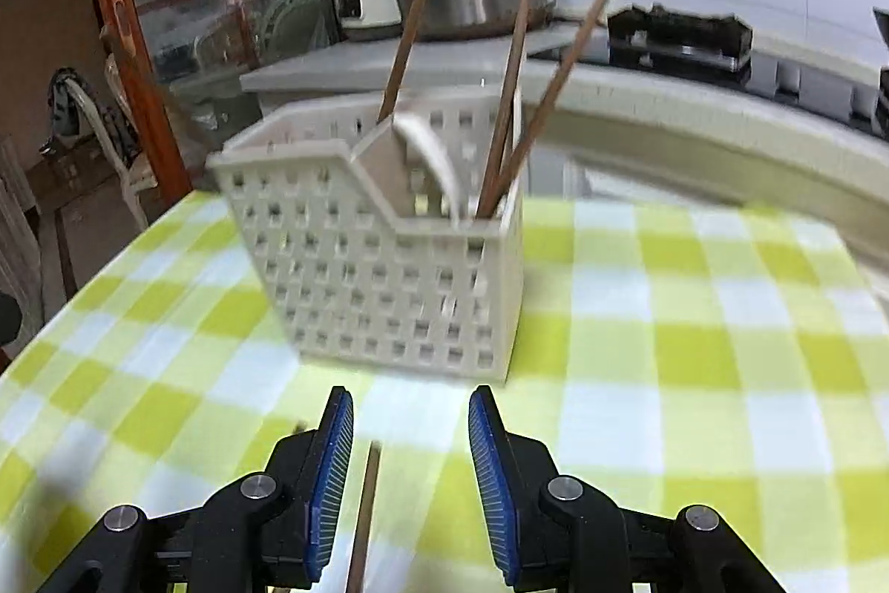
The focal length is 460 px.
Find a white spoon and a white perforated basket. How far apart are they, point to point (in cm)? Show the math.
White spoon: pixel (435, 156), depth ≈ 24.2 cm
White perforated basket: pixel (391, 283), depth ≈ 22.9 cm
Gap across the image ≈ 7.3 cm
Depth gap = 24.2 − 22.9 = 1.3 cm
Straight-line distance = √(gap across the image² + depth gap²) = √(7.3² + 1.3²) = 7.4 cm
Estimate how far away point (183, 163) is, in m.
1.113
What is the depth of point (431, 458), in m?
0.228
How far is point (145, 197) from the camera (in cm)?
206.3
